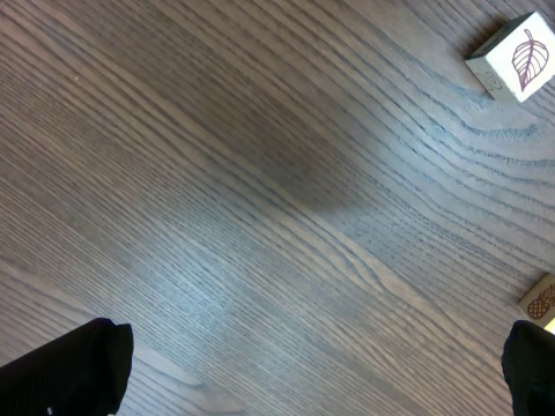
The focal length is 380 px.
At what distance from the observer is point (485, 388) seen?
26.1cm

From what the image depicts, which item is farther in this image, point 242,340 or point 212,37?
point 242,340

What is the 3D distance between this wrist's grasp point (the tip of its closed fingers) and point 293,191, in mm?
148

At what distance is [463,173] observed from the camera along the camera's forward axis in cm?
21.9

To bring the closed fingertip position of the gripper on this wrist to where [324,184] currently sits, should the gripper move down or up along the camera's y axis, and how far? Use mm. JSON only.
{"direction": "up", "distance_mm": 49}

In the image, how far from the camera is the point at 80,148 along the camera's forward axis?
9.65 inches

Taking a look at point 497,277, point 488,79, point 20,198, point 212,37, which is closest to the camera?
point 488,79

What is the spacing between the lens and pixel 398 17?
0.200 metres

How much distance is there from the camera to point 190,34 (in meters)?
0.216

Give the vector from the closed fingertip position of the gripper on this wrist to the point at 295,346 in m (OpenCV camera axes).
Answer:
(0.008, 0.065, 0.174)

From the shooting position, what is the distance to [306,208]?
238 millimetres

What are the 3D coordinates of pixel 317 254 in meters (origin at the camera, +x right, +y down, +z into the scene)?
(0.027, 0.031, 0.246)

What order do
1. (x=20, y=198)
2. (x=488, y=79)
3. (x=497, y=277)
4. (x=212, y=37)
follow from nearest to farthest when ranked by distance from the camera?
(x=488, y=79)
(x=212, y=37)
(x=497, y=277)
(x=20, y=198)

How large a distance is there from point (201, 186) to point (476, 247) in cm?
18.0

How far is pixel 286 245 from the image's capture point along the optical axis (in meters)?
0.247

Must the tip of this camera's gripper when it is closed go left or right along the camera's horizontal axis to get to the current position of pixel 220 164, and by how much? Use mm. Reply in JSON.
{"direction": "left", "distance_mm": 41}

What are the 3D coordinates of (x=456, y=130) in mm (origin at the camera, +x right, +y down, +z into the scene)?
(104, -46, 212)

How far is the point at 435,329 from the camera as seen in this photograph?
252 mm

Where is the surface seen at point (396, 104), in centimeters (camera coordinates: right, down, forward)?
(6.9, -6.0, 21.3)

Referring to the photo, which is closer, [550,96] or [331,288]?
[550,96]

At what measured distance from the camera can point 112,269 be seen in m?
0.269

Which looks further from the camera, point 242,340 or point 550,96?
point 242,340

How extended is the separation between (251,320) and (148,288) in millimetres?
76

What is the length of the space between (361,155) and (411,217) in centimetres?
5.1

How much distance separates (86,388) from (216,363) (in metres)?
0.211

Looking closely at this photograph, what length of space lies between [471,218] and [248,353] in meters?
0.180
